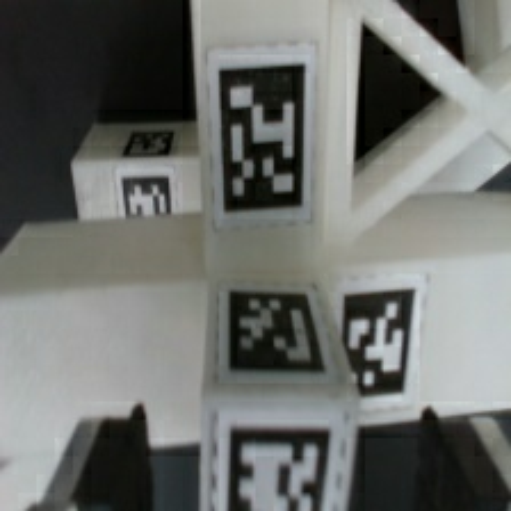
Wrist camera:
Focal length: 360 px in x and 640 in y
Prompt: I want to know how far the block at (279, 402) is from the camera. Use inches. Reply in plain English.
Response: Roughly 2.8 inches from the viewpoint.

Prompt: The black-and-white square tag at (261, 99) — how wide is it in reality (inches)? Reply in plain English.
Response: Probably around 1.0 inches.

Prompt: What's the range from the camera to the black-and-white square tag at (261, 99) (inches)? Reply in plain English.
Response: 3.4 inches.

